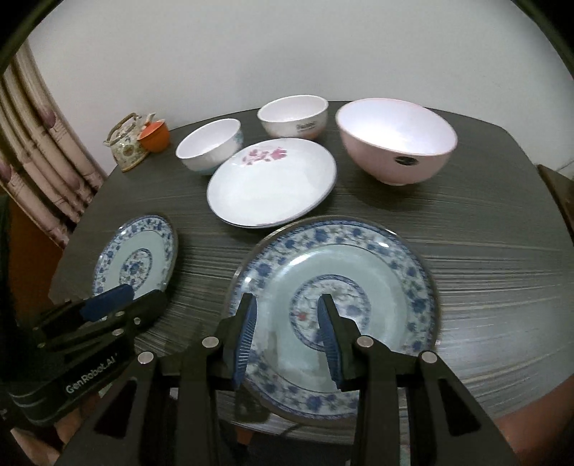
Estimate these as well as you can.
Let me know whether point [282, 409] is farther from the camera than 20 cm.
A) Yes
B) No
B) No
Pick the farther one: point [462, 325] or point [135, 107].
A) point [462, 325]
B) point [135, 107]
B) point [135, 107]
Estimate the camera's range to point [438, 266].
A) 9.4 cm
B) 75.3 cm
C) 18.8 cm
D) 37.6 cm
C) 18.8 cm
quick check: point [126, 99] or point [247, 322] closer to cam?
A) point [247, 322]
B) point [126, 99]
A) point [247, 322]
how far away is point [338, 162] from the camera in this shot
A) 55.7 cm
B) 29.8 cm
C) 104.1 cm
B) 29.8 cm
